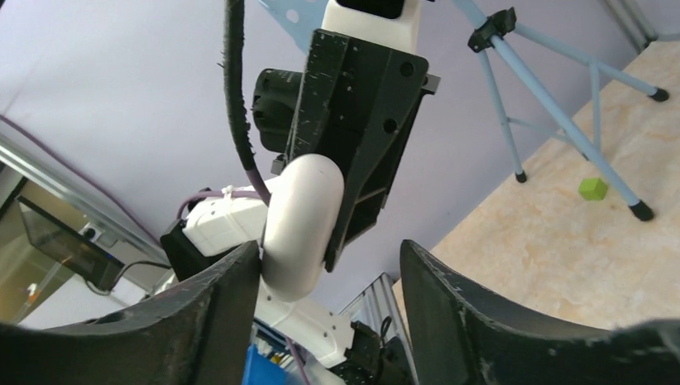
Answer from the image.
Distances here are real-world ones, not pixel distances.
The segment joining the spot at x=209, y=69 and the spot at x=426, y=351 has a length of 0.712 meters.
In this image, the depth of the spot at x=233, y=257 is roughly 0.119 meters.
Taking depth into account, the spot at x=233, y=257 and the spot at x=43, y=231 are 0.779 meters apart.
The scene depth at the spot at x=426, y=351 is 0.100 meters.
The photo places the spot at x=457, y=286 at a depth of 0.095 meters.
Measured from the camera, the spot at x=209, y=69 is 0.693 meters away.
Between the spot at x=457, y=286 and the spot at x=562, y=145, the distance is 0.719 meters.
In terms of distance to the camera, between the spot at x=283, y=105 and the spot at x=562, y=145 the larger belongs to the spot at x=562, y=145.
